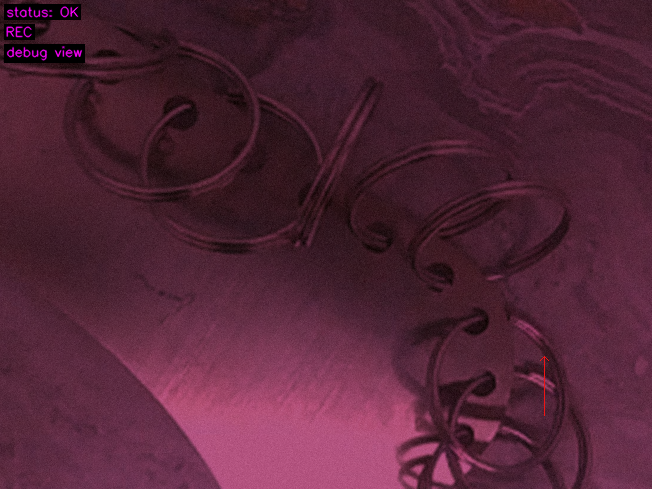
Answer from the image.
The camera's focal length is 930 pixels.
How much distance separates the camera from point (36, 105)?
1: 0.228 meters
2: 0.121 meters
2
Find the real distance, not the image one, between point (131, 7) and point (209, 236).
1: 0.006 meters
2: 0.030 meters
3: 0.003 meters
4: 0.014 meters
2
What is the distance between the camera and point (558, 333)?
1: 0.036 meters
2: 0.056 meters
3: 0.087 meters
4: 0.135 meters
4
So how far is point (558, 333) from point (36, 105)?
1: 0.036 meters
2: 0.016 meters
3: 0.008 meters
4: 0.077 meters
4
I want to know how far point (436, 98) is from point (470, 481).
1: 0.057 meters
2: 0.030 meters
1
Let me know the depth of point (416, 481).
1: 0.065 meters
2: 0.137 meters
2
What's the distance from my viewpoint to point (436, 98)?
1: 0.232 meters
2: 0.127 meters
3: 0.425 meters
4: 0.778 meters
2
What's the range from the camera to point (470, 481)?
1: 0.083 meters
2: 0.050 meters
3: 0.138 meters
3
